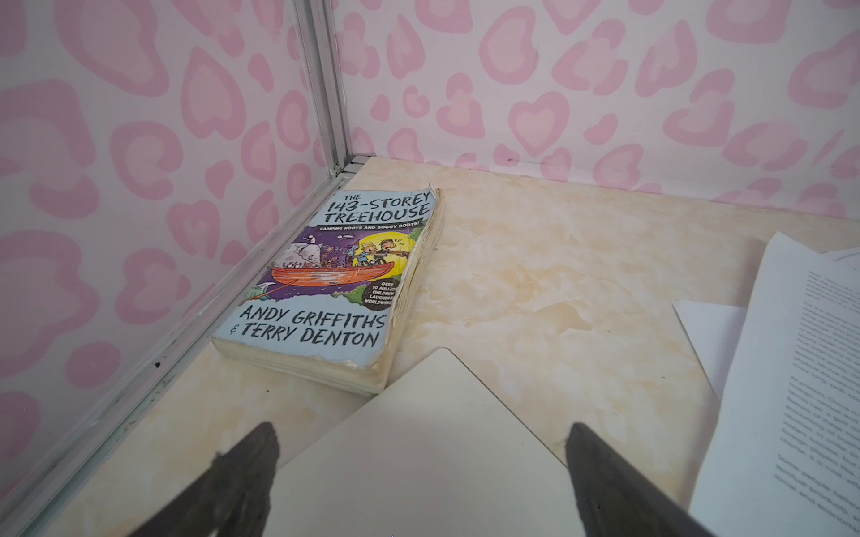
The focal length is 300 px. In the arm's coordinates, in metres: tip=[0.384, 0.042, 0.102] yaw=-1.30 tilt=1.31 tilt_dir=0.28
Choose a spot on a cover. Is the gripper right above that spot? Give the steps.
Cover: pixel (315, 310)
Where the gripper would land: (415, 515)
Error right in the picture ≈ -0.073 m
Error up in the picture ≈ 0.107 m
Picture right, in the arm's axes = (cos(yaw), sin(yaw)) = (cos(-1.30), sin(-1.30)) = (0.267, -0.964)
Picture up, in the arm's axes = (-sin(yaw), cos(yaw)) = (0.964, 0.267)
Move = error right × picture right + error up × picture up = -0.073 × (0.267, -0.964) + 0.107 × (0.964, 0.267) = (0.084, 0.099) m
Target = tip + move = (0.384, 0.042) + (0.084, 0.099) = (0.468, 0.141) m
Distance to move = √(0.084² + 0.099²) = 0.130 m
Lined up (within 0.02 m)? 0.130 ≥ 0.02, so no
